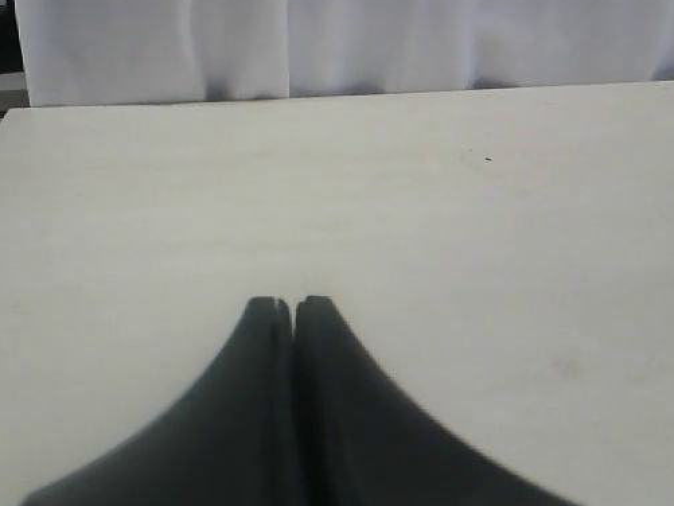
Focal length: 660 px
Tell me the distance from the viewpoint to the point at 300,74.
Roughly 675 mm
Tell me the distance from the viewpoint to the point at 662,419.
Roughly 361 mm
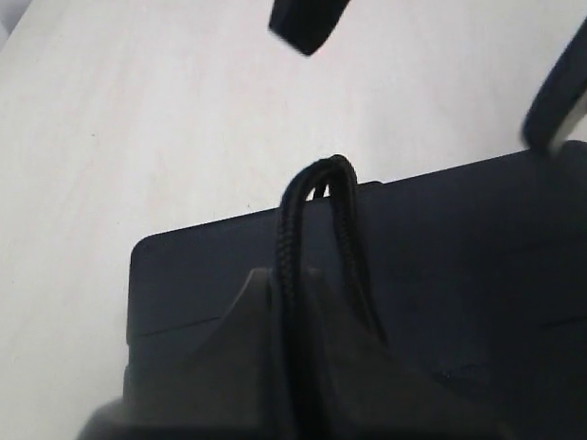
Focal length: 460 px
Tell me the distance from the viewpoint to the point at 227,426.
Roughly 52 mm
Tell me the distance from the viewpoint to the point at 549,360.
Roughly 196 mm
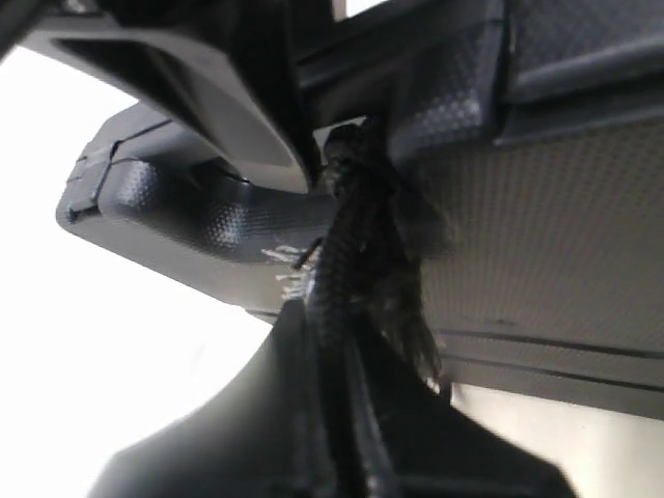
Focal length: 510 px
Tell me the distance from the viewpoint to the point at 624,95.
Roughly 65 mm
Tell me the distance from the viewpoint to the point at 372,80.
Roughly 104 mm
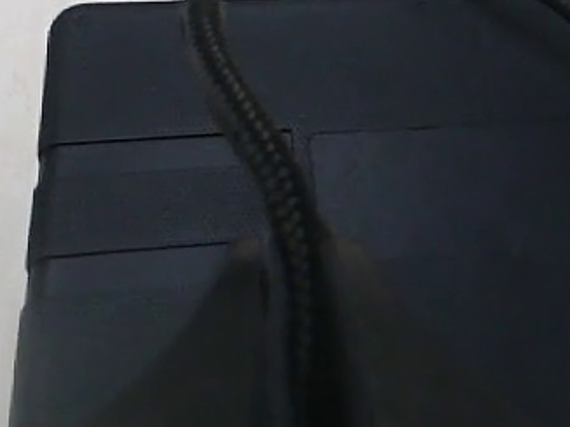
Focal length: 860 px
Tell me the distance from the viewpoint to the point at 203,225.
Roughly 259 mm
Tell me the distance from the viewpoint to the point at 511,138.
Roughly 273 mm
